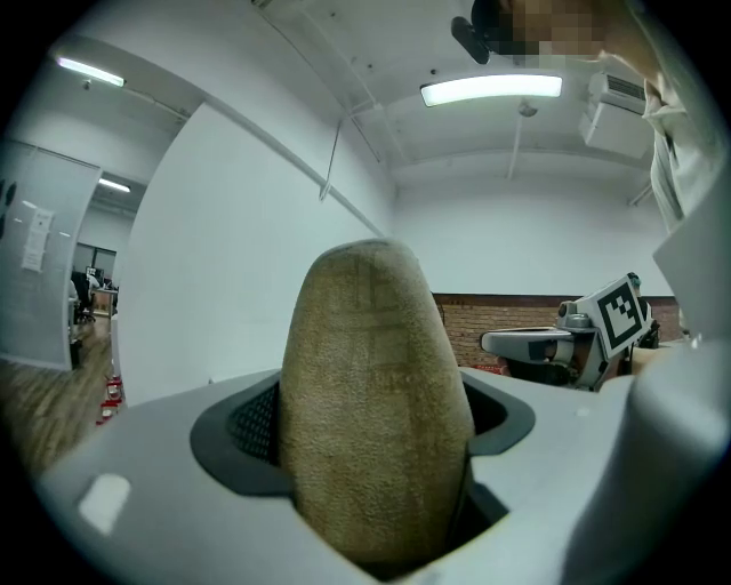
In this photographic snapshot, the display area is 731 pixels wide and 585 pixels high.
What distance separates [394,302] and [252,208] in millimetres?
1024

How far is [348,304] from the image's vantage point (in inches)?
3.73

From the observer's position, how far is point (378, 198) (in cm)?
190.4

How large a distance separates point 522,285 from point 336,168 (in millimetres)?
2211

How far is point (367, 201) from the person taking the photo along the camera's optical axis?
5.528 ft

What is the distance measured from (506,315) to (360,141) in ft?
8.401

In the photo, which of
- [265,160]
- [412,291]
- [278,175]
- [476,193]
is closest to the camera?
[412,291]

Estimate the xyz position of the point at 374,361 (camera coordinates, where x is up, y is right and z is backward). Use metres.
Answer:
(-0.034, 0.003, -0.079)

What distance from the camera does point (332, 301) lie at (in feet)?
0.316

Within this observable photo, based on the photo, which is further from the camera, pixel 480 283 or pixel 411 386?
pixel 480 283

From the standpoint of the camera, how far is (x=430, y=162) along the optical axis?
181.5 centimetres

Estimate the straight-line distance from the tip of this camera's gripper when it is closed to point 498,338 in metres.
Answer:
0.159

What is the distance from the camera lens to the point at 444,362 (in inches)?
2.84

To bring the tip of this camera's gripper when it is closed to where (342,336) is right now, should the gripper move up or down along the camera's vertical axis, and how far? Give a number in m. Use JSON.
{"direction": "up", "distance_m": 0.030}

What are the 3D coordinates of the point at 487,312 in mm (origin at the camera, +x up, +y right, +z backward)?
(-253, 1429, -1801)

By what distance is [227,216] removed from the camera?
26.07 inches

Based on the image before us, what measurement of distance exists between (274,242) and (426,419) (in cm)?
107.3

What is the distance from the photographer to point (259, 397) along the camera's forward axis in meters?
0.067

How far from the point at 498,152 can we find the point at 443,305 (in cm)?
199.8

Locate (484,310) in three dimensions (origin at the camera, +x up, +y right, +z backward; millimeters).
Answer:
(-227, 1406, -1818)

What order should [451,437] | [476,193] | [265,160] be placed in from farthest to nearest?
[476,193]
[265,160]
[451,437]

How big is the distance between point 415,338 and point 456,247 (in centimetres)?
217.0

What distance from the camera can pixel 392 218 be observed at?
226.4 cm

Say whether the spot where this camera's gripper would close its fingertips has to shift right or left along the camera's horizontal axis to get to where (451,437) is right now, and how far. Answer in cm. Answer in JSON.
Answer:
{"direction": "right", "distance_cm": 2.8}

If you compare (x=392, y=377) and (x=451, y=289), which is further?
(x=451, y=289)

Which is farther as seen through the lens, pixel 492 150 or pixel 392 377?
pixel 492 150

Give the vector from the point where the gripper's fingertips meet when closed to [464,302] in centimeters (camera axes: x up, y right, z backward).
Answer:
(-8.1, 118.1, -183.0)
